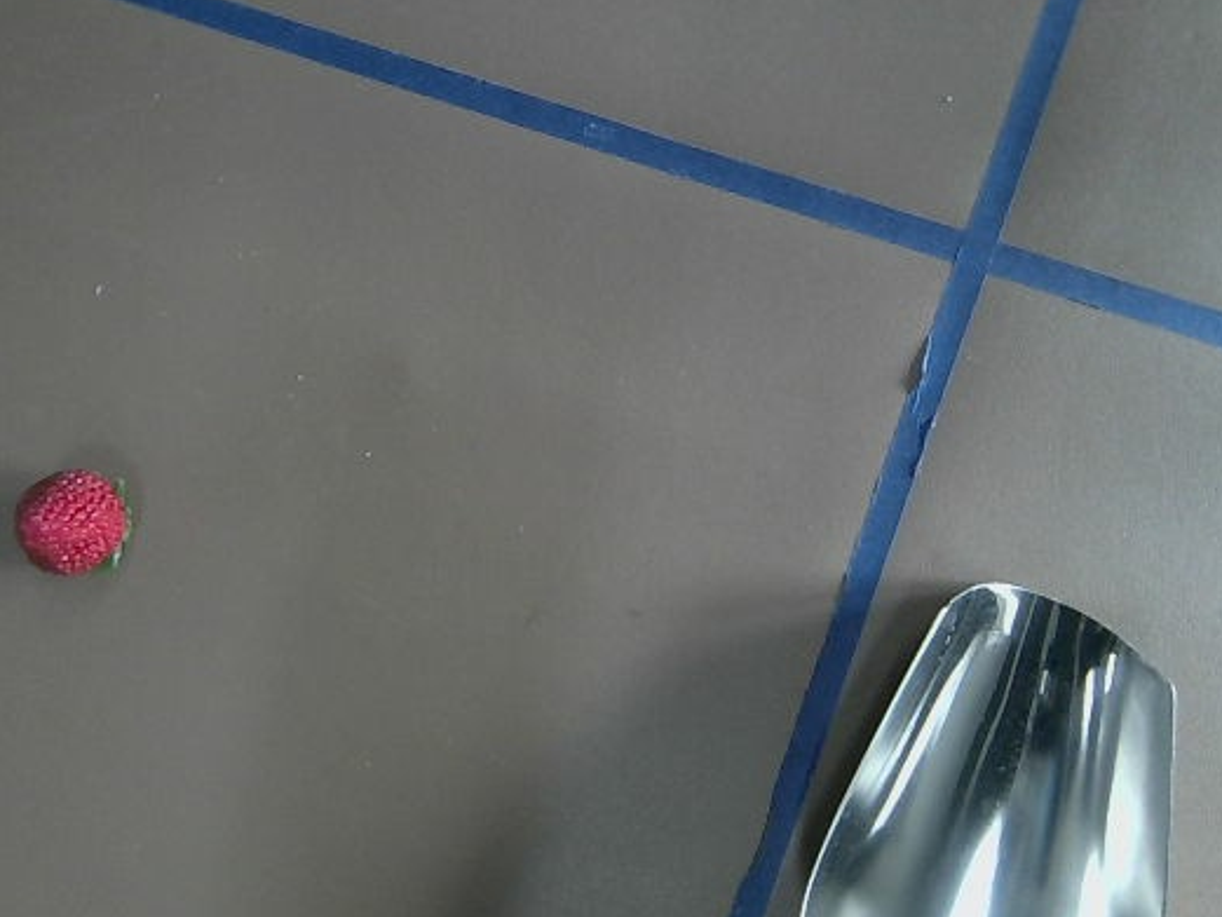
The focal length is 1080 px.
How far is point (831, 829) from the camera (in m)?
0.303
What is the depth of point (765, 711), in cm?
33.3
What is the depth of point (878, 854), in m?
0.309
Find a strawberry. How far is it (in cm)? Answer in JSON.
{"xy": [73, 521], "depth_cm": 32.2}
